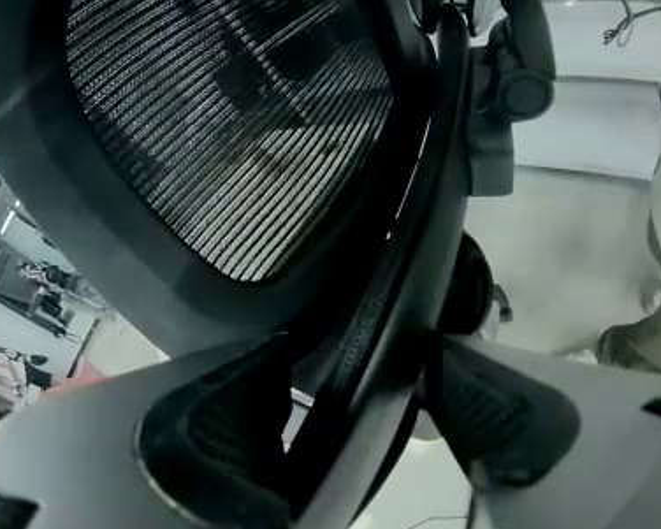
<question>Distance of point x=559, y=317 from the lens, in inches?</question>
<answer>32.3 inches</answer>
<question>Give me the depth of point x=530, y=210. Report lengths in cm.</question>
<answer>98.0 centimetres</answer>
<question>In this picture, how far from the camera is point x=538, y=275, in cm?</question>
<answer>90.9 centimetres</answer>
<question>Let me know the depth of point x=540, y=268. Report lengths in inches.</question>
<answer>35.7 inches</answer>
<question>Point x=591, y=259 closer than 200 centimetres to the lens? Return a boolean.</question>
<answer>True</answer>
